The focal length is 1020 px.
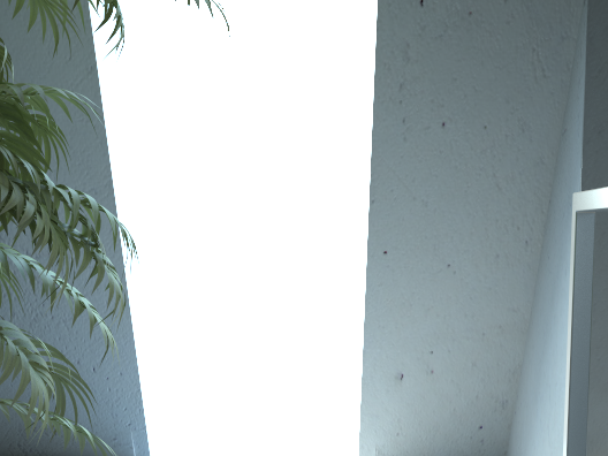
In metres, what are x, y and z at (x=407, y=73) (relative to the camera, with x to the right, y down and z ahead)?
(0.24, -0.36, 2.39)

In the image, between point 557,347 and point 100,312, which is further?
point 100,312

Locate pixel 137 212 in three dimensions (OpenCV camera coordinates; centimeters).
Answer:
(-48, -5, 294)

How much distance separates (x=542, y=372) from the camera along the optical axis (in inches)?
101

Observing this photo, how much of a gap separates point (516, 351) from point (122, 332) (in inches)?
43.9

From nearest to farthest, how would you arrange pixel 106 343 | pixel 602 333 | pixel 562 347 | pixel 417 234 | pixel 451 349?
pixel 106 343 → pixel 602 333 → pixel 562 347 → pixel 417 234 → pixel 451 349

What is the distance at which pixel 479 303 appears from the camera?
2.79m

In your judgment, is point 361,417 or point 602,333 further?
point 361,417

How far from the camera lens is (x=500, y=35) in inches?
91.4

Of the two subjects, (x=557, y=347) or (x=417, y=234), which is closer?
(x=557, y=347)

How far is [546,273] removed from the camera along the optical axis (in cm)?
258

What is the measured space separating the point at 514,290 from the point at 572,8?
0.80m

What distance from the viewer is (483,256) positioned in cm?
269

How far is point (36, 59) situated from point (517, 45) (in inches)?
44.5

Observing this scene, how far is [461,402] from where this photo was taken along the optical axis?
3.01m

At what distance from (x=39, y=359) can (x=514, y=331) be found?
1.71 metres

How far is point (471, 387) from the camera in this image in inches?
117

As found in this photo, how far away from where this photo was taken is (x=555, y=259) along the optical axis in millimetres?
2466

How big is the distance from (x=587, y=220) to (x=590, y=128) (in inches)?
23.2

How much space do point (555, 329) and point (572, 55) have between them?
0.63 metres

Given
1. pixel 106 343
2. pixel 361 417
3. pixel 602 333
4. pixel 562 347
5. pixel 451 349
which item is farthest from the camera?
pixel 361 417

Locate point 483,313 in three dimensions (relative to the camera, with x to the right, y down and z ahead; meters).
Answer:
(0.48, 0.23, 2.81)

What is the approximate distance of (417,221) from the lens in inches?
104
